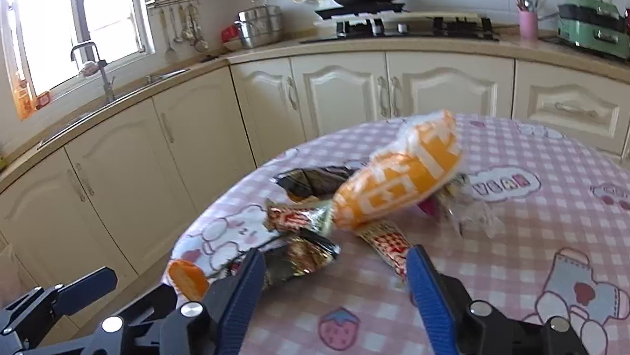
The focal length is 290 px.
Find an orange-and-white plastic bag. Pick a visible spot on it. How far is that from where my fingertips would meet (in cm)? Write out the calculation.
Where the fingertips would meet: at (336, 259), depth: about 12.9 cm
Orange-and-white plastic bag: at (413, 167), depth: about 20.5 cm
Forward = object depth - fingertip depth = 20.5 - 12.9 = 7.6 cm
Right of the fingertips: about 5.6 cm
Down from the fingertips: about -4.6 cm
Distance = sqrt(forward^2 + right^2 + down^2) = sqrt(7.6^2 + 5.6^2 + (-4.6)^2) = 10.5 cm
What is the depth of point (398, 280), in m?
0.194
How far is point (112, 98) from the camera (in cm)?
111.3
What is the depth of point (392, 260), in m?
0.199
